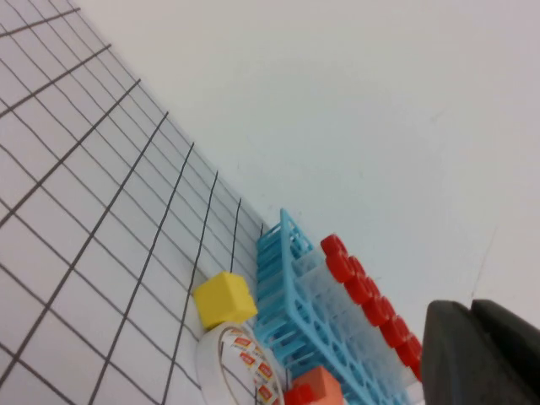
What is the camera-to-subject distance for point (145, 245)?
1.349 feet

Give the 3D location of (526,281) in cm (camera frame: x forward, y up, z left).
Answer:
(74.4, -10.6, -36.5)

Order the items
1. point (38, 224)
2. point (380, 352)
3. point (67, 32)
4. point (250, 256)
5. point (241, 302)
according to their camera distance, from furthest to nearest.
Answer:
point (250, 256) → point (380, 352) → point (67, 32) → point (241, 302) → point (38, 224)

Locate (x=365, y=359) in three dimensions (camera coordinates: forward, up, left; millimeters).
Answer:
(553, -162, -101)

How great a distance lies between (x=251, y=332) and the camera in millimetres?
494

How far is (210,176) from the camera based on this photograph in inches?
24.72

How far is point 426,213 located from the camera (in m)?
0.691

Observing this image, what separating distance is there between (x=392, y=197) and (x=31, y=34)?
1.495 feet

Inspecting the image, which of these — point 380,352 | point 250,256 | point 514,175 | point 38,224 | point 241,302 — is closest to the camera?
point 38,224

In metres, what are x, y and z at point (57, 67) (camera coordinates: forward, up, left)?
(0.448, 0.121, 0.185)

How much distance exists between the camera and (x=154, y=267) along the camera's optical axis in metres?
0.404

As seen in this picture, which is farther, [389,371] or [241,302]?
[389,371]

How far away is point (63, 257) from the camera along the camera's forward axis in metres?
0.320

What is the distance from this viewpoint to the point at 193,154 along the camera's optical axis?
618mm

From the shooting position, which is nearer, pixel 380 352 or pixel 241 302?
pixel 241 302

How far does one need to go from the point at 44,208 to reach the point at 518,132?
551mm

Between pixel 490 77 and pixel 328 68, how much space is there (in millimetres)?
189

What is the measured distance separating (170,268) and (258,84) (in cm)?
27.7

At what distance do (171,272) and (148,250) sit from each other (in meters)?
0.028

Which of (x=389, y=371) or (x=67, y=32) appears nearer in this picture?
(x=67, y=32)

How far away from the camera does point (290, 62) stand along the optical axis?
1.957 feet

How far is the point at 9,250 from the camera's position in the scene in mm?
285

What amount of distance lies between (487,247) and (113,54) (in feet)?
1.785
